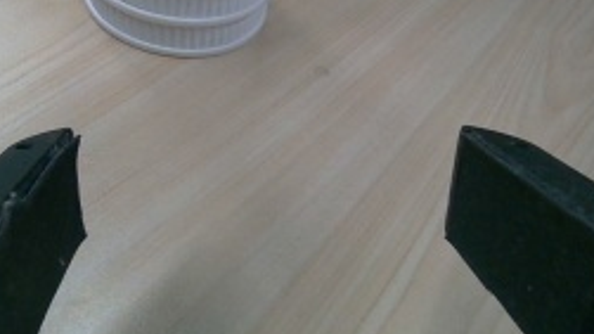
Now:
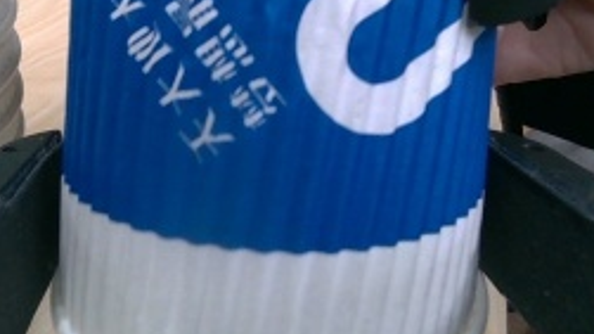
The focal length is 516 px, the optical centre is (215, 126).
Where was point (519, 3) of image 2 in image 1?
moved
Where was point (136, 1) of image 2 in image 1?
moved
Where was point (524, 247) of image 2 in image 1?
on the gripper
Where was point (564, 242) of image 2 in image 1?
on the gripper
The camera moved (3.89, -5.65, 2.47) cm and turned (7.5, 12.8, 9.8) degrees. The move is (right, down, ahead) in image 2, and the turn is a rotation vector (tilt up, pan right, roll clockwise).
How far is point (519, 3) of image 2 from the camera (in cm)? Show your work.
Match in image 1: it moved, so can't triangulate
Estimated depth ≈ 6.1 cm
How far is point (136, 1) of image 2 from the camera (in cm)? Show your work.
Match in image 1: it moved, so can't triangulate
Estimated depth ≈ 6.7 cm
